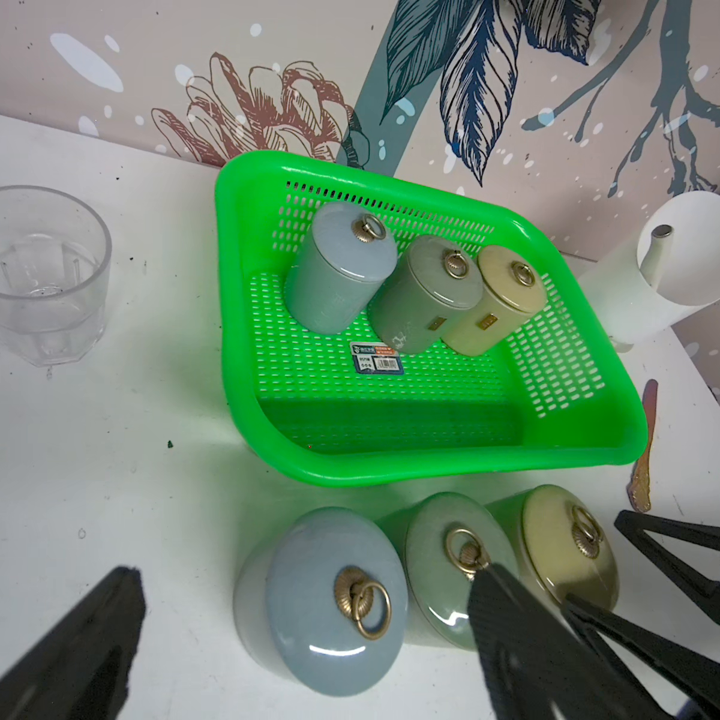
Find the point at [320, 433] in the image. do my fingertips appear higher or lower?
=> Lower.
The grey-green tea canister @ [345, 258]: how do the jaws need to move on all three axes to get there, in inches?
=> Right by 1.1 inches, up by 0.3 inches and forward by 9.6 inches.
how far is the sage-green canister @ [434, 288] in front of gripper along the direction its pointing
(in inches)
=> Approximately 10.1 inches.
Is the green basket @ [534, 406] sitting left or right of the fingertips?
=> Right.
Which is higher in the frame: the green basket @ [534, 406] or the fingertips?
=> The green basket @ [534, 406].
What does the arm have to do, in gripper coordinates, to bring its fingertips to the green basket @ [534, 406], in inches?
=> Right by 9.1 inches, down by 5.7 inches and forward by 11.1 inches.
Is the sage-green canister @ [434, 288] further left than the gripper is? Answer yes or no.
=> No.
